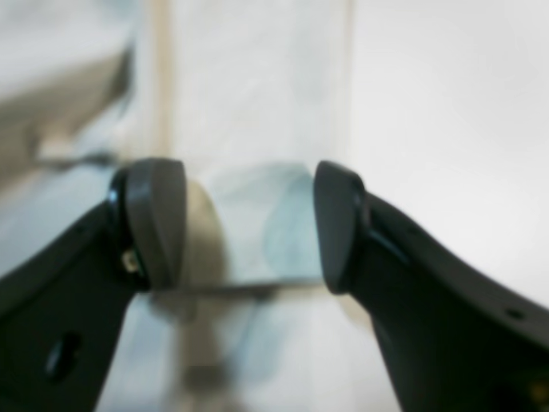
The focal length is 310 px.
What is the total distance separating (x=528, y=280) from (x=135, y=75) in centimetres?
17.2

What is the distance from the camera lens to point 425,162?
0.417 ft

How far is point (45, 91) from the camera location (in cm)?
11.3

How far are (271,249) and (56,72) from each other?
107 mm

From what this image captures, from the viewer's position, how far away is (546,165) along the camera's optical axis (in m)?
0.131

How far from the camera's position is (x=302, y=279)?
0.122 m

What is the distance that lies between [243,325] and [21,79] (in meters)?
0.126

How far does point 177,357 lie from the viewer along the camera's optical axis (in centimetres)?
11.5

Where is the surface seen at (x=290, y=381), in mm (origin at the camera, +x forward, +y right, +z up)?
(119, 6, -66)

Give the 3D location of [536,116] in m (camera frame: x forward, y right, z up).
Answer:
(0.132, 0.104, 0.036)

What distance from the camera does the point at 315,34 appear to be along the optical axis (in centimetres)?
12.5

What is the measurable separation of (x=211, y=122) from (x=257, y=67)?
2.8 cm

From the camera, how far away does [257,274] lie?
0.120 meters

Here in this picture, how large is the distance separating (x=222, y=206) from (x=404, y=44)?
0.314 feet

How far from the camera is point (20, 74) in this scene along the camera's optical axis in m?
0.111

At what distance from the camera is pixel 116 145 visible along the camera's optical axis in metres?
0.118

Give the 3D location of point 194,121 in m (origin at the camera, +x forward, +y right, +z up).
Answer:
(0.121, -0.032, 0.033)

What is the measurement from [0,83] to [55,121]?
0.079 ft
